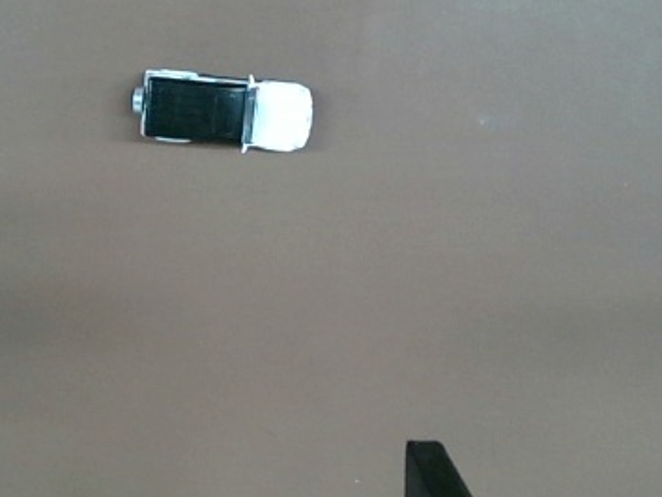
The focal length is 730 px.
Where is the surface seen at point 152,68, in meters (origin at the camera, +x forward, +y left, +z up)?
(0.531, 0.136, 0.137)

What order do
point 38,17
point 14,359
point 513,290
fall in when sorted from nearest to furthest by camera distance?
point 38,17
point 14,359
point 513,290

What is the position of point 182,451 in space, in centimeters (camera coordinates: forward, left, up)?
(61.1, 12.5, -16.9)

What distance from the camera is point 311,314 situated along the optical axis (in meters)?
0.60

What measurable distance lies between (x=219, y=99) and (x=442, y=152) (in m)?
0.18

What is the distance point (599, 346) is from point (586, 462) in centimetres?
10.4

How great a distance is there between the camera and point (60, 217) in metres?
0.55

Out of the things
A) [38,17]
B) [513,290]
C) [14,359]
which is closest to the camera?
[38,17]

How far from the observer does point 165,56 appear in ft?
1.74

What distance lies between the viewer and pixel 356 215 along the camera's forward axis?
58.4 centimetres

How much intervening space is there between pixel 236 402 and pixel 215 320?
0.240 feet

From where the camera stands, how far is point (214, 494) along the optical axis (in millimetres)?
625

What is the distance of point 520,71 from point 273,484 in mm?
394

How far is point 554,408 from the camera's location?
2.129 feet

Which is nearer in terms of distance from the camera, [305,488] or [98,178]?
[98,178]

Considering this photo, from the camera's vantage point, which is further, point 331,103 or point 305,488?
point 305,488

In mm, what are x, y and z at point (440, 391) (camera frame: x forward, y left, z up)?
(630, -89, -117)

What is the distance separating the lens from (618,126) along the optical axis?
23.44 inches

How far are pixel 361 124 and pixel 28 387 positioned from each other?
0.34 metres

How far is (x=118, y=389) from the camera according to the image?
590 mm

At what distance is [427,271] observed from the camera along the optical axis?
603 millimetres

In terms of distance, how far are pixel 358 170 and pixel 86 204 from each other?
215 mm
